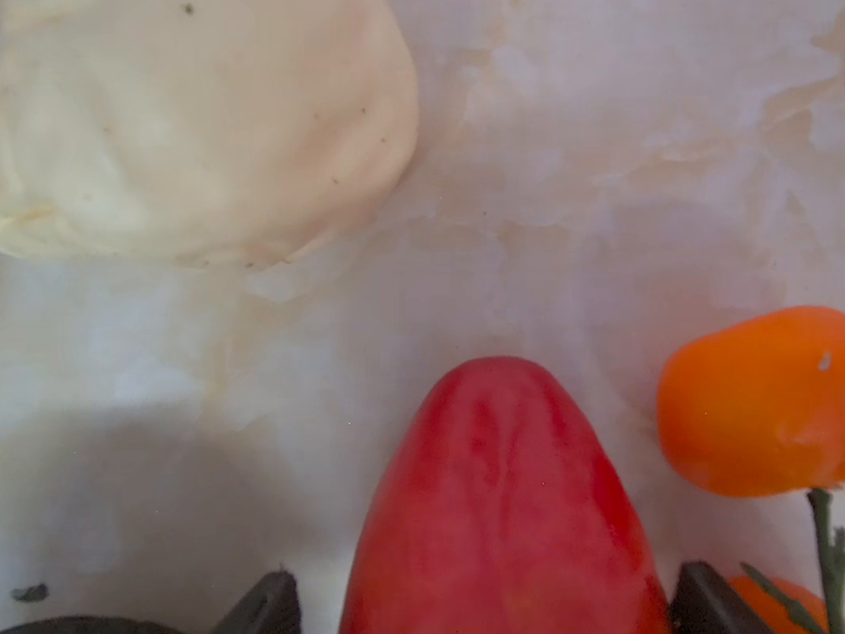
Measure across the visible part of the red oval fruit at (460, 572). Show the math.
Actual span ≈ 5.1 cm
Opposite edges: (351, 572), (656, 572)
Span in the image = 656 - 351 = 305 px
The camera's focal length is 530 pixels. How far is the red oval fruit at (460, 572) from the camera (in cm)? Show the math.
Depth = focal length × actual span / span in the image = 530 × 5.1 / 305 = 8.9 cm
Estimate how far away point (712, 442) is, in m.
0.097
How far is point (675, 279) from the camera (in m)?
0.131
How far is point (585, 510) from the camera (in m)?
0.089
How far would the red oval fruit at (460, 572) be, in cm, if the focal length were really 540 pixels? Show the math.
Depth = focal length × actual span / span in the image = 540 × 5.1 / 305 = 9.0 cm
